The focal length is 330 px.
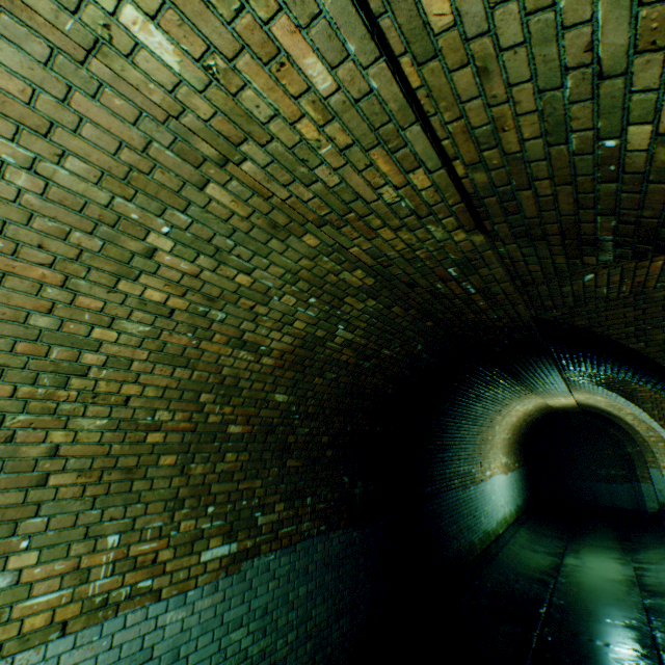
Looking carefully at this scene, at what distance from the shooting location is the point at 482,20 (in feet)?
3.64

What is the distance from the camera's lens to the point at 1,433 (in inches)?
77.5

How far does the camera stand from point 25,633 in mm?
2020

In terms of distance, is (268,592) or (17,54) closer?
(17,54)

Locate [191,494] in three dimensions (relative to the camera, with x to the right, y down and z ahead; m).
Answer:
(-1.24, 1.42, 2.93)

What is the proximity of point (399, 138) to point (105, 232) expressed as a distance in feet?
5.29

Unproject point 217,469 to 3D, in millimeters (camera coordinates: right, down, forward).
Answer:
(-1080, 1286, 3129)

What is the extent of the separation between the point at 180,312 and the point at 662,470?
15.6 m

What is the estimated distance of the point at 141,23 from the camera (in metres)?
1.08

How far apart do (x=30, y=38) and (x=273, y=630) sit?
4.68 m

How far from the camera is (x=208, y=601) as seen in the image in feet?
9.61

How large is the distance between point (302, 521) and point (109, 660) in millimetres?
2041

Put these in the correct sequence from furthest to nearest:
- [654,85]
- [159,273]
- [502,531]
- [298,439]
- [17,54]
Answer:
[502,531] > [298,439] > [159,273] > [17,54] > [654,85]

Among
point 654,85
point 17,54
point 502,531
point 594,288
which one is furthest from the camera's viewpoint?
point 502,531

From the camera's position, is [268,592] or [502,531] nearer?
[268,592]

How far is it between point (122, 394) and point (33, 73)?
1865 millimetres

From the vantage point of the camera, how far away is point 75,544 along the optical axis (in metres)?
2.26

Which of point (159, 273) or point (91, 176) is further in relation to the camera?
point (159, 273)

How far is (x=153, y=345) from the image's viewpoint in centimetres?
240

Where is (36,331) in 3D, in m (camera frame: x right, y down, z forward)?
(-1.72, 0.00, 1.93)

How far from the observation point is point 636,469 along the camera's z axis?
14812mm

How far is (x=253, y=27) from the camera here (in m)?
1.09

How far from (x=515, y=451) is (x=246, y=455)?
1494 cm
